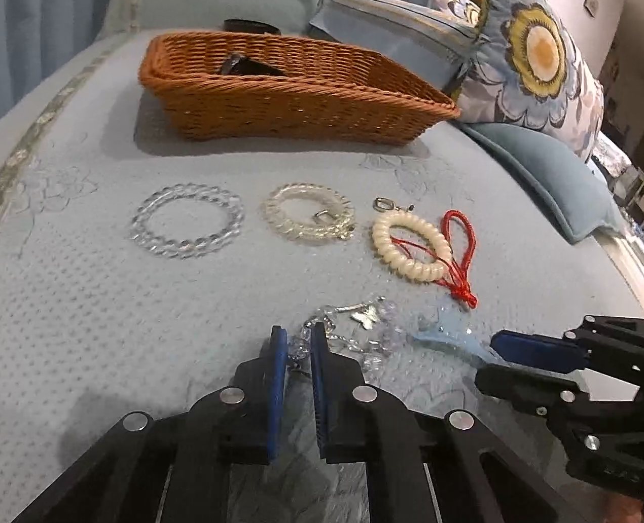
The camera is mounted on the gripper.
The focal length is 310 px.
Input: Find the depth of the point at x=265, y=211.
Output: about 18.2 centimeters
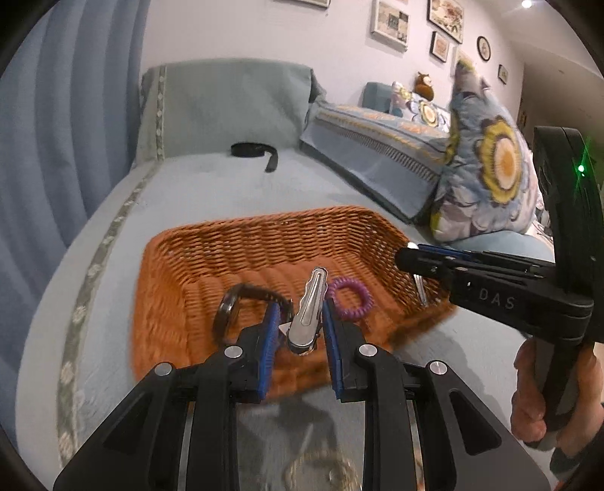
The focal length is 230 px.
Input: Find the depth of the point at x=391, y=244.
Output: about 27.4 centimeters
